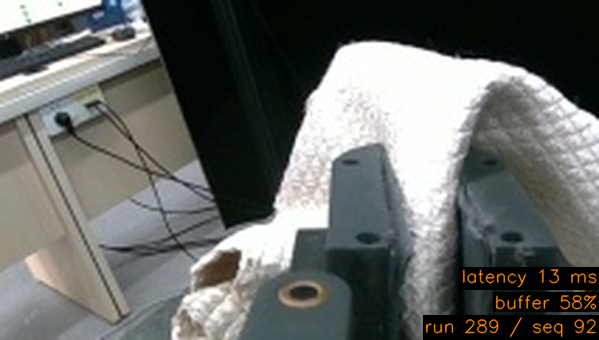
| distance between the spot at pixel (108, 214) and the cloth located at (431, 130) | 8.5ft |
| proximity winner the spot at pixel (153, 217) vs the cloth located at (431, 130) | The cloth located at (431, 130) |
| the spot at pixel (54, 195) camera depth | 5.6ft |
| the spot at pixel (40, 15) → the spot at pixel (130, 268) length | 2.8ft |
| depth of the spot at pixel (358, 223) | 0.3ft |
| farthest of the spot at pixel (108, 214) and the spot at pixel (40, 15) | The spot at pixel (108, 214) |
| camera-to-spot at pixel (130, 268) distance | 7.0ft |
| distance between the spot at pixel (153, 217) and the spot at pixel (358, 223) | 7.9ft |
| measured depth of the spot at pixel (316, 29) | 4.8ft |
